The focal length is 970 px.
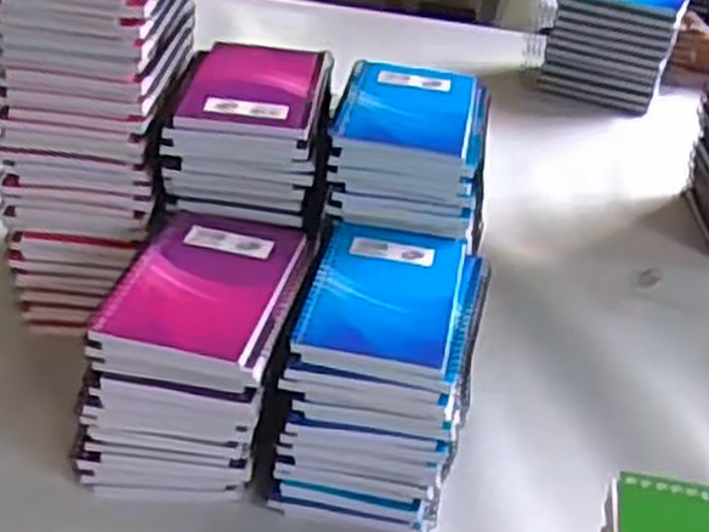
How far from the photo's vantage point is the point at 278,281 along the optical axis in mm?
552

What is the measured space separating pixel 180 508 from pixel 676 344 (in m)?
0.395

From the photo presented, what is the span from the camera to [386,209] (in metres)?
0.611

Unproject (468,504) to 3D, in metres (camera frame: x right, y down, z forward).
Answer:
(0.068, 0.143, 0.577)

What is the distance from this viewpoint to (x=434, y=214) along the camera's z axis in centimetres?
60.7

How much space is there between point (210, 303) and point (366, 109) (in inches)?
7.14

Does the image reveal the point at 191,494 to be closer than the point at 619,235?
Yes

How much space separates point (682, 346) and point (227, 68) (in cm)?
39.5

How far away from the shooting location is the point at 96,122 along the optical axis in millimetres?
595

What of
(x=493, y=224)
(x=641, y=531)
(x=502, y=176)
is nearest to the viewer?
(x=641, y=531)

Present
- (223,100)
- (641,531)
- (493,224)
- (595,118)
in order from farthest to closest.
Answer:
(595,118)
(493,224)
(223,100)
(641,531)

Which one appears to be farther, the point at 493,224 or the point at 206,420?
the point at 493,224

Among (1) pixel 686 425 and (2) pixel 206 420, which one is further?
(1) pixel 686 425

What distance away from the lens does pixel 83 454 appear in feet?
1.807

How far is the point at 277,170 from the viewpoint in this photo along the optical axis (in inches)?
23.66

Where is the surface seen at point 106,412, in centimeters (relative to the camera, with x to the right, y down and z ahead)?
(-13.3, 7.8, 52.6)

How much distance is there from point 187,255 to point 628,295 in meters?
0.377

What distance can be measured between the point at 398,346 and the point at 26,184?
0.273 m

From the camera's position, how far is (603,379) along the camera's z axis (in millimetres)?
679

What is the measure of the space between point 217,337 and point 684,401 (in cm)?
34.2

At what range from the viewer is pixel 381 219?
24.15 inches

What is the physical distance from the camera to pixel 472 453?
0.618 meters

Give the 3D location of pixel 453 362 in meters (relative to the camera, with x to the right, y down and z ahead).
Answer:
(0.053, 0.051, 0.514)
